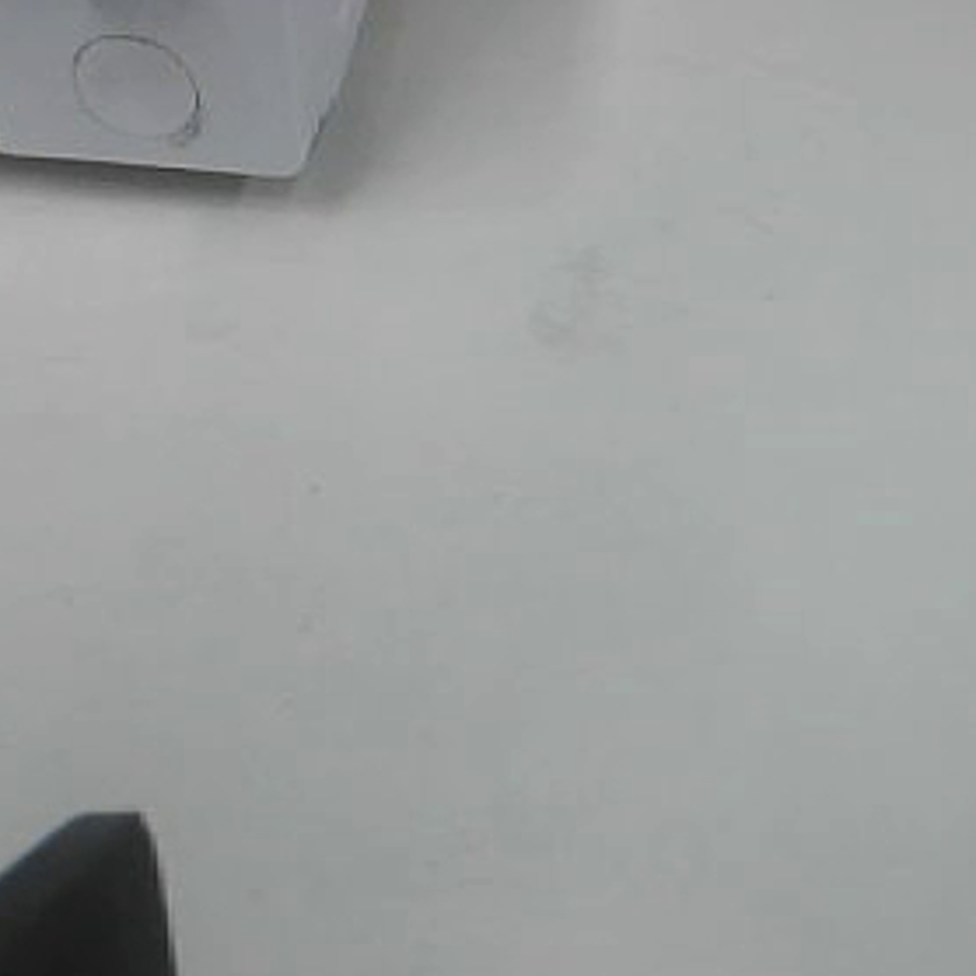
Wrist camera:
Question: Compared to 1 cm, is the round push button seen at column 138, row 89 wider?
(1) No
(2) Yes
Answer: (2)

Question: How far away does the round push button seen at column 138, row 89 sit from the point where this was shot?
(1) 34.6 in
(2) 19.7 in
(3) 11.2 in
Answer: (2)

